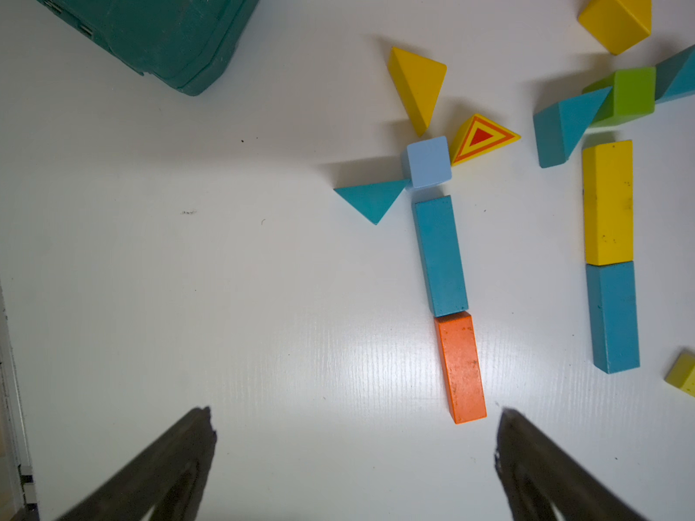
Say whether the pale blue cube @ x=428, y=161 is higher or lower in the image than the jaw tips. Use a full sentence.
In the image, the pale blue cube @ x=428, y=161 appears higher than the jaw tips.
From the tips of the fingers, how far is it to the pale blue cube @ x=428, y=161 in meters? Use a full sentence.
Distance from the claw tips to the pale blue cube @ x=428, y=161 is estimated at 0.174 m.
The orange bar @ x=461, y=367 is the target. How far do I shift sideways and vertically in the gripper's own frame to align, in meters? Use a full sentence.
To line the gripper up with the orange bar @ x=461, y=367 in its own frame, it should move 0.091 m to the right and 0.101 m down.
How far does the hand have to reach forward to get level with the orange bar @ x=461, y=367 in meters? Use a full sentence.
The axial distance from the jaws to the orange bar @ x=461, y=367 is 0.120 m.
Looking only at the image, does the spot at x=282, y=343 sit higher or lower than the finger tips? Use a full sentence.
In the image, the spot at x=282, y=343 appears higher than the finger tips.
